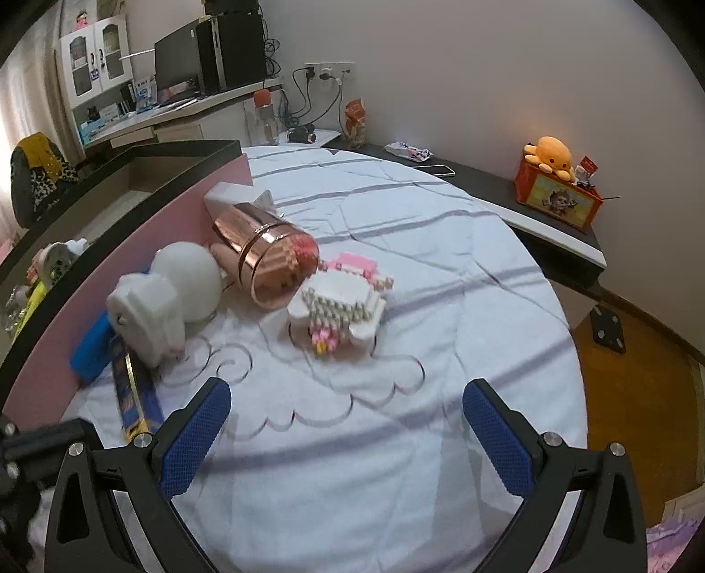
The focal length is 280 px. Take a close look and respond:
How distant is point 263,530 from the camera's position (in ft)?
0.236

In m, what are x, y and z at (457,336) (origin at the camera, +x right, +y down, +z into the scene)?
(0.053, 0.025, 0.133)

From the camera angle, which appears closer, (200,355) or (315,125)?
(200,355)

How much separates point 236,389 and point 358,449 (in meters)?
0.061

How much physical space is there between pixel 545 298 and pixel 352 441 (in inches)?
5.76

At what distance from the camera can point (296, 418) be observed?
10.6cm

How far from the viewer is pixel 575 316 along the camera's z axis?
0.796 metres

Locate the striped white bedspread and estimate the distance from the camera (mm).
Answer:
(396, 445), 98 mm

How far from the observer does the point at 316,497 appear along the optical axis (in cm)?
8.4

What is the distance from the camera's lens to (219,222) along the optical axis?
0.144 metres

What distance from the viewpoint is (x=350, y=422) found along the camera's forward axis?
0.346 ft

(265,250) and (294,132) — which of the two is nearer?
(265,250)

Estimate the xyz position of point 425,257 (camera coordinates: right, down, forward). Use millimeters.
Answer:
(46, -19, 171)

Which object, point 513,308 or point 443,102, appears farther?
point 443,102

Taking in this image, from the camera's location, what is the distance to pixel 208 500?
3.06 inches

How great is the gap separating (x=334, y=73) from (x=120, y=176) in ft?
3.407

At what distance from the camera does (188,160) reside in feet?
0.697

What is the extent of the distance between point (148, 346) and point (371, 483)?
0.386 feet
